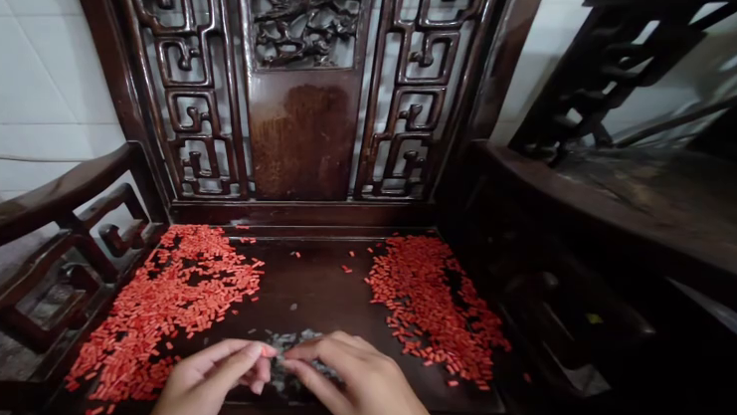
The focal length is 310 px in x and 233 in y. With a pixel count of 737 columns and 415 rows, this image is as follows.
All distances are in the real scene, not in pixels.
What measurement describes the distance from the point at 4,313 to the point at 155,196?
0.36m

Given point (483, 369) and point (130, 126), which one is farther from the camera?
point (130, 126)

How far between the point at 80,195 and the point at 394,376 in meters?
0.43

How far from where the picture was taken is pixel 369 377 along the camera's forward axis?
0.750 feet

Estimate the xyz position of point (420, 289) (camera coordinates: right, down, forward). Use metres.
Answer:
(0.079, 0.172, 0.513)

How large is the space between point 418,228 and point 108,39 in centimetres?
65.6

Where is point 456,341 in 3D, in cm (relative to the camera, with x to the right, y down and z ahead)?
(11.3, 23.5, 42.9)

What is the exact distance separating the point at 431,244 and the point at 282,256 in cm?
28.3

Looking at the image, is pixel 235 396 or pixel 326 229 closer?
pixel 235 396

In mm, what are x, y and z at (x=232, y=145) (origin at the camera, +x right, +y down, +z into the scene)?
(-231, -142, 512)

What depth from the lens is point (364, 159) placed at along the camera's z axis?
0.57 m

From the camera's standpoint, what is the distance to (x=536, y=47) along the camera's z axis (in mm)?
615

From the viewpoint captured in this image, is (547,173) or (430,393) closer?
(430,393)

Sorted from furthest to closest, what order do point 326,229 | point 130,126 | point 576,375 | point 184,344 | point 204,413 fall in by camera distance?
point 326,229 → point 130,126 → point 576,375 → point 184,344 → point 204,413

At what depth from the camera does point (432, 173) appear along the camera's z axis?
2.025ft

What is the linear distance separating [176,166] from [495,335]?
0.60 metres

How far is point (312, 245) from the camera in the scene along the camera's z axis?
23.12 inches

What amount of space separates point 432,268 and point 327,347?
0.35m

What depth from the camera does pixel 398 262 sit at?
56.6 centimetres

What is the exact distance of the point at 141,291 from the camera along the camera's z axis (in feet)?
1.29

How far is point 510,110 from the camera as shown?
655 millimetres

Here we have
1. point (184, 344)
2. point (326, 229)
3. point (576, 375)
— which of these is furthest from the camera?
point (326, 229)

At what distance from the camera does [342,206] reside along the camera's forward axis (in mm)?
629
